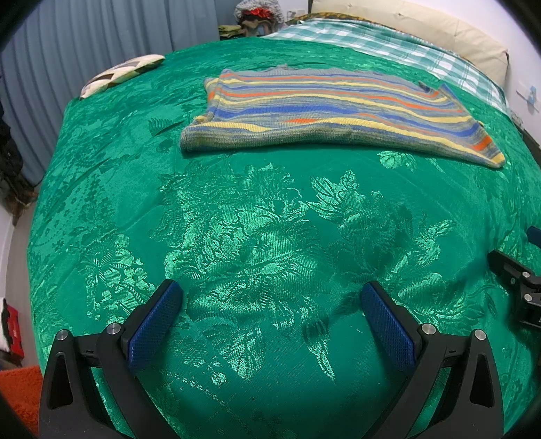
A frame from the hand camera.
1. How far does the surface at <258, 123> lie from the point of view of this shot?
Around 6.5 inches.
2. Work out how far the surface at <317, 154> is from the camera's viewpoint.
It's about 5.8 inches away.
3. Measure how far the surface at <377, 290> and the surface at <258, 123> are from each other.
I get 5.9 inches.
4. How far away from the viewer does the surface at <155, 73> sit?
Roughly 19.1 inches.
